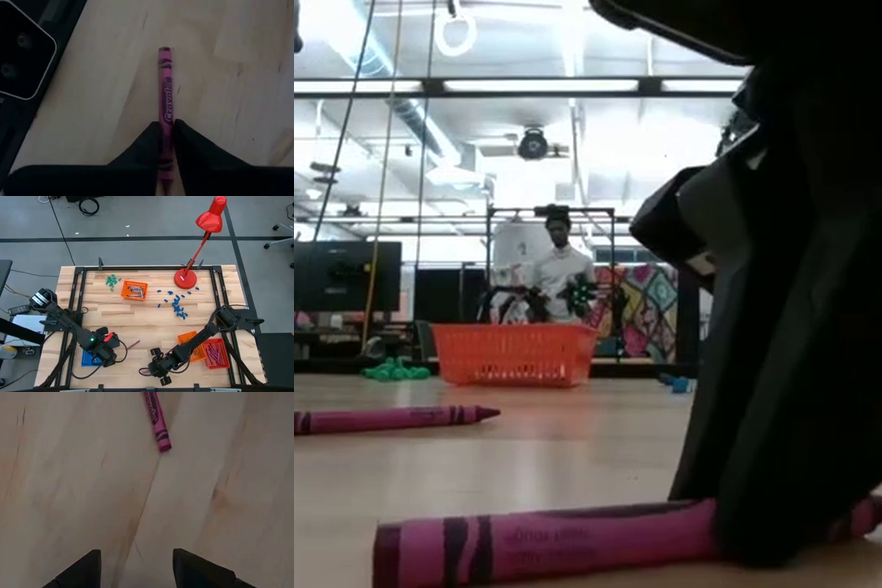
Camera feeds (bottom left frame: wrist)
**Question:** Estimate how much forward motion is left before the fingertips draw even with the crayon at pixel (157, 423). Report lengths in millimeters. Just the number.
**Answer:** 77

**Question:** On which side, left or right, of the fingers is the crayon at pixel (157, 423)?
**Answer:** right

